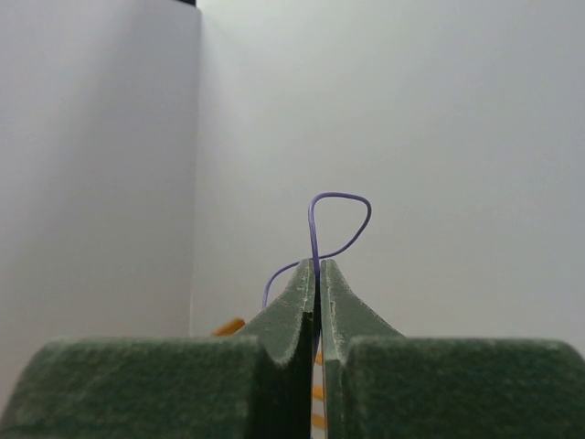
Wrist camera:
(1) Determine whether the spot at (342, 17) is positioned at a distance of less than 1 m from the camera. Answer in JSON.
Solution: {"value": true}
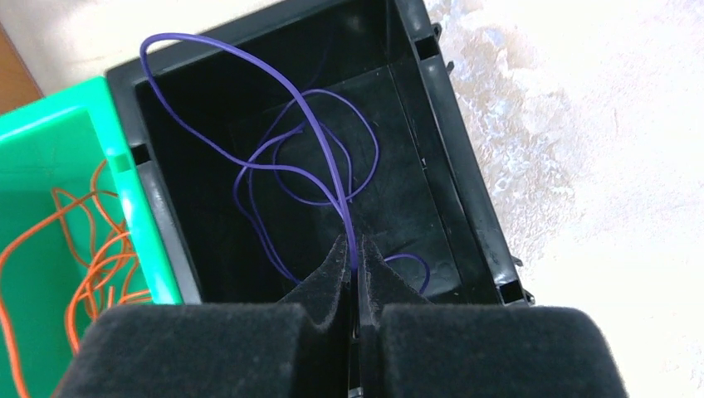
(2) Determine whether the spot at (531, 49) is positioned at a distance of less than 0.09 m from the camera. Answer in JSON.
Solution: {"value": false}
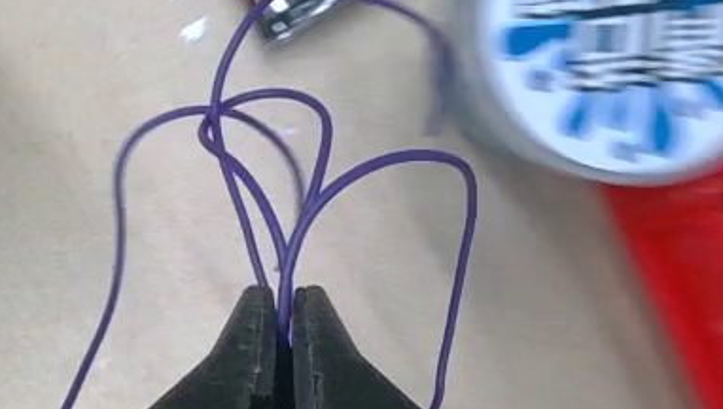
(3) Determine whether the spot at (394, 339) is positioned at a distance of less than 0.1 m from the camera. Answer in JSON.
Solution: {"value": false}
